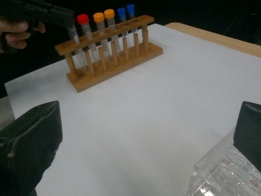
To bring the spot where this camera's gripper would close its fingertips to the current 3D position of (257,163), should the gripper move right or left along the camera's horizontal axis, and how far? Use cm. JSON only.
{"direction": "right", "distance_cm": 4.5}

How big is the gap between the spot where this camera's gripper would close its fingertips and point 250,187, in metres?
0.116

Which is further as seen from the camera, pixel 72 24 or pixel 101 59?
pixel 101 59

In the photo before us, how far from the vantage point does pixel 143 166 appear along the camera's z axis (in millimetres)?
239

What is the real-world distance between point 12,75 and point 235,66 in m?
1.261

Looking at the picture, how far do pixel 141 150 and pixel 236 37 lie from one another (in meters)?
1.592

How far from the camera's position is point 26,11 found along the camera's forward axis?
0.285 metres

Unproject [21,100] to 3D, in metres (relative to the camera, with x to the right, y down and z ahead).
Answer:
(-0.233, 0.006, 0.375)

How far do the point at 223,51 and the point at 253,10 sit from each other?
1.294 meters

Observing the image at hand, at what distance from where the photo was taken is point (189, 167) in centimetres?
23.2

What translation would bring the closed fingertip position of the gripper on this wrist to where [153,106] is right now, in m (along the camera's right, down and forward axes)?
(0.034, 0.009, 0.209)

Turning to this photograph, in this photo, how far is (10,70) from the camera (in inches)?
44.27

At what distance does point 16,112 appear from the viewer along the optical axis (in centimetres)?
35.0

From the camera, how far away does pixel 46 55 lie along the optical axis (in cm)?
113.2

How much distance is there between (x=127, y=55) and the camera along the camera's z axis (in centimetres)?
41.5

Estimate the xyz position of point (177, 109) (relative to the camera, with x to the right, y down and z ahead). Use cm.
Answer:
(8.2, 1.9, 31.1)

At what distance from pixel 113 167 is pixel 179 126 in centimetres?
12.2

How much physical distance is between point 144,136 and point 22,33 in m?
0.287

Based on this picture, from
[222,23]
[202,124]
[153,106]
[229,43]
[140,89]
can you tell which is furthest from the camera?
[222,23]

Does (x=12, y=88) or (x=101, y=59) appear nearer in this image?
(x=101, y=59)

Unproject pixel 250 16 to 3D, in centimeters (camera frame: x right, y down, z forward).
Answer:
(93.6, -64.2, 138.3)

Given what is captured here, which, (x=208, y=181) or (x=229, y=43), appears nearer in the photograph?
(x=208, y=181)

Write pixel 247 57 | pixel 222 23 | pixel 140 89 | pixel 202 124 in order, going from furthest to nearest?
1. pixel 222 23
2. pixel 247 57
3. pixel 140 89
4. pixel 202 124

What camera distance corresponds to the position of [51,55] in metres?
1.143

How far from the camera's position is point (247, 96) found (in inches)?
12.40

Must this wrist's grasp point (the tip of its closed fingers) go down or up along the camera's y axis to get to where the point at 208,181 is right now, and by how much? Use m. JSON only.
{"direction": "down", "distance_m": 0.066}

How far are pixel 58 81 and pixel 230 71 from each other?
15.15 inches
